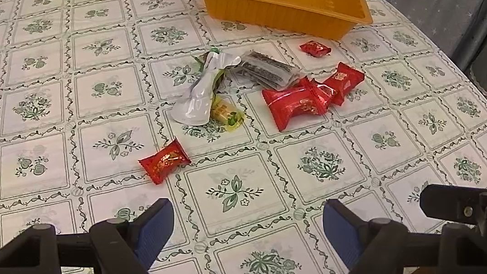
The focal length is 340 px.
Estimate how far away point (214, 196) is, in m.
0.329
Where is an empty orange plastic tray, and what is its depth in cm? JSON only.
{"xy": [341, 23], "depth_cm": 48.8}
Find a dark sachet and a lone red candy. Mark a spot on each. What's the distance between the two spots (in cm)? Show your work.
Dark sachet: at (267, 68), depth ≈ 41.8 cm
Lone red candy: at (164, 161), depth ≈ 32.6 cm
Offset across the image ≈ 14.9 cm
Depth offset = 41.8 − 32.6 = 9.2 cm
Total distance = √(offset across the image² + depth offset²) = √(14.9² + 9.2²) = 17.5 cm
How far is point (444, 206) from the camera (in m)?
0.161
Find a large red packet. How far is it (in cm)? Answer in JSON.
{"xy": [294, 108], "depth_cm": 38.2}
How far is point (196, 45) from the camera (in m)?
0.472
